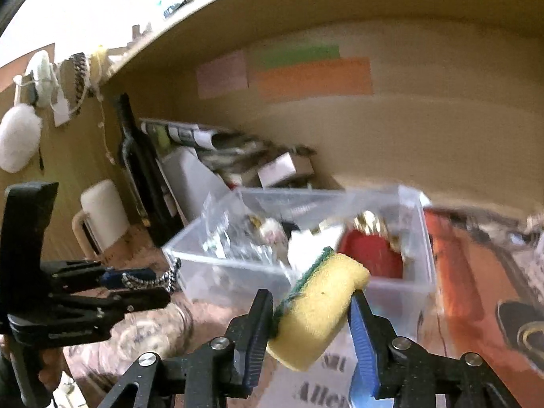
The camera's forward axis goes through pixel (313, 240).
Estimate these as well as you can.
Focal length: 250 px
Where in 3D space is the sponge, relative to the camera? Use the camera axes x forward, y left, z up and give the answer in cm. (11.1, 0.0, -3.7)
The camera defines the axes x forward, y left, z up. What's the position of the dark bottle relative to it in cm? (37.1, 26.1, 4.2)
